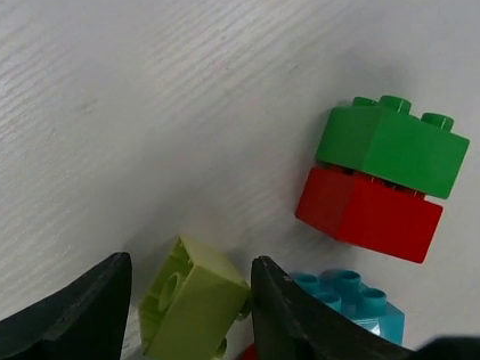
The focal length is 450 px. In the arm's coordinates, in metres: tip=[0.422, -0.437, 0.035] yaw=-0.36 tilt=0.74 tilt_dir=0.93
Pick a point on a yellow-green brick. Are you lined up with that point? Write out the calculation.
Yellow-green brick: at (197, 296)
Going straight down, the gripper lands at: (187, 263)
Offset right in the image ~ -0.002 m
Offset up in the image ~ -0.002 m
Image right, in the arm's axes = (cos(yaw), sin(yaw)) = (cos(-0.36), sin(-0.36)) = (0.936, -0.352)
Image up, in the arm's axes = (-sin(yaw), cos(yaw)) = (0.352, 0.936)
Move = offset right * image right + offset up * image up = -0.002 * (0.936, -0.352) + (-0.002) * (0.352, 0.936) = (-0.003, -0.001) m
Target = tip + move = (0.422, -0.437) + (-0.003, -0.001) = (0.419, -0.438) m
Length of the move = sqrt((-0.003)**2 + (-0.001)**2) = 0.003 m
Lined up (within 0.02 m)? 0.003 < 0.02, so yes
